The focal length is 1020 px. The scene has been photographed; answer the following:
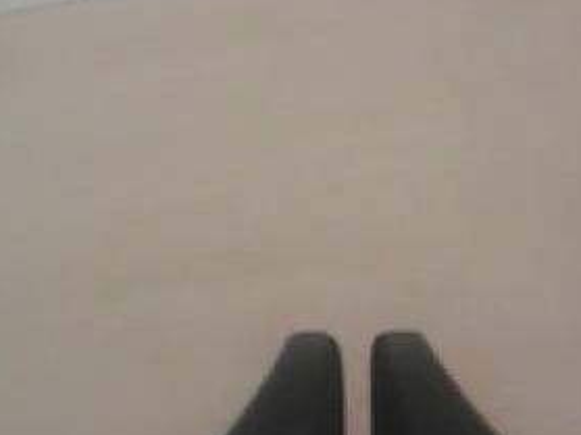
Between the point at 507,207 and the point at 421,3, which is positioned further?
the point at 421,3

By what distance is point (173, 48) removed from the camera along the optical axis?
597 millimetres

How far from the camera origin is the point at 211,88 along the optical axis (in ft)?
1.808

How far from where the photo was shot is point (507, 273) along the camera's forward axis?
393 mm

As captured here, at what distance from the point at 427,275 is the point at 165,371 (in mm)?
106

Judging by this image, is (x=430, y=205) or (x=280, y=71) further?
(x=280, y=71)

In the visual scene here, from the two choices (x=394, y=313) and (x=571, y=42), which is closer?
(x=394, y=313)

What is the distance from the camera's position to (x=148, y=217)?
467 millimetres

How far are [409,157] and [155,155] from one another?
128mm

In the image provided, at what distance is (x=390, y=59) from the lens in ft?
1.777

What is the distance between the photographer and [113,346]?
40.3cm

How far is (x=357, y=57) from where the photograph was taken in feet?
1.805

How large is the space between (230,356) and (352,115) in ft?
0.541

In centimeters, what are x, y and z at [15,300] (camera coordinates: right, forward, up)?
(-11.4, 43.7, -3.4)

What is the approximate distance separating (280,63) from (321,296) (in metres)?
0.197

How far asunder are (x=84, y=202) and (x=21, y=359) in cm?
10.0

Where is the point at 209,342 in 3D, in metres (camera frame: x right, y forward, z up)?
(-0.031, 0.395, -0.047)

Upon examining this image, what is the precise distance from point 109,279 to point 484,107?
0.634ft

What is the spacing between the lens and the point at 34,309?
430mm

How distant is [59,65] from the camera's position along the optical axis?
605mm

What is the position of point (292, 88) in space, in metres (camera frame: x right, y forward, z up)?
(0.001, 0.536, 0.068)
